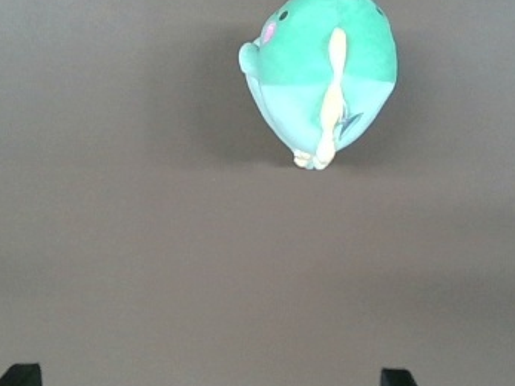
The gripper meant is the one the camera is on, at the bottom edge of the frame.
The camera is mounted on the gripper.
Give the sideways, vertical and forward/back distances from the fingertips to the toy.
0.057 metres to the right, 0.104 metres up, 0.243 metres forward
